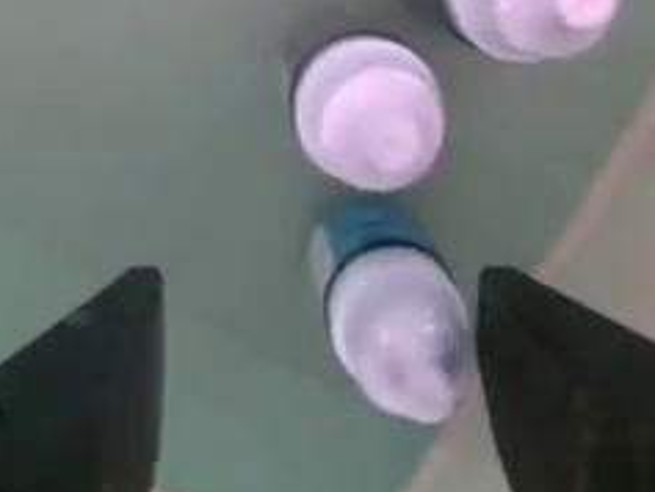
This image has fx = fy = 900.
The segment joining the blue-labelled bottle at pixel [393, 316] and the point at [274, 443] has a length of 5.6 centimetres.
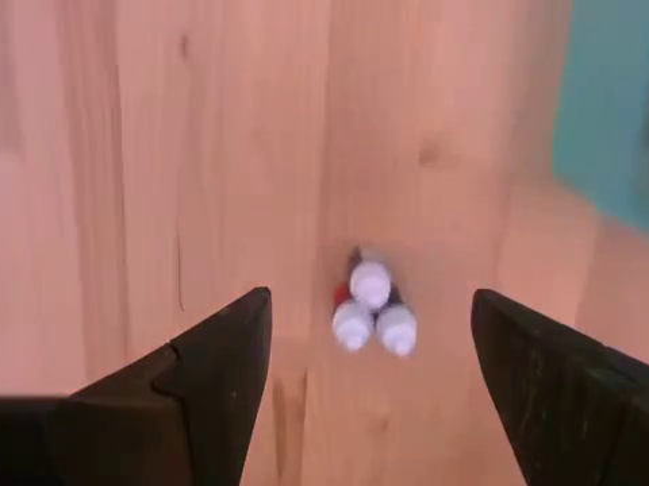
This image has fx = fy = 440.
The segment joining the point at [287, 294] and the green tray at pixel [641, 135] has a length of 18.8 centimetres.
